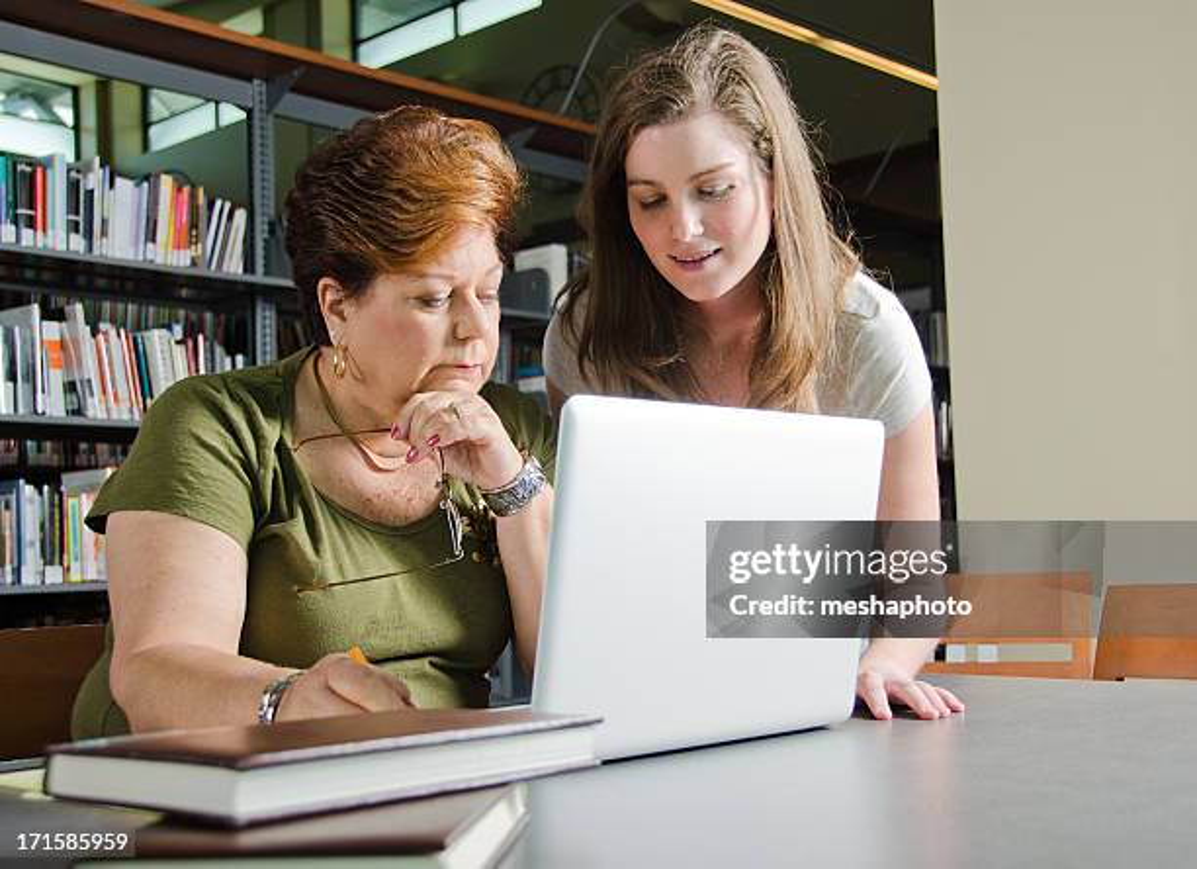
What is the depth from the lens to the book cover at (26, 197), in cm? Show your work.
Edge pixels: (24, 158), (26, 245)
True span across the line of sight ≈ 24.3 cm
Span in the image = √((26 - 24)² + (245 - 158)²) = 87 px
Focal length ≈ 1340 px
Distance = focal length × true span / span in the image = 1340 × 24.3 / 87 = 374.3 cm
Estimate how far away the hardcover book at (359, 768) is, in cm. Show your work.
Edge pixels: (45, 793), (597, 744)
True span across the line of sight ≈ 24.4 cm
Span in the image = √((597 - 45)² + (793 - 744)²) = 554 px
Distance = focal length × true span / span in the image = 1340 × 24.4 / 554 = 59.0 cm
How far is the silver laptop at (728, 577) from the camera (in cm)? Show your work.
Edge pixels: (655, 401), (655, 754)
True span across the line of sight ≈ 24.6 cm
Span in the image = 754 - 401 = 353 px
Distance = focal length × true span / span in the image = 1340 × 24.6 / 353 = 93.4 cm
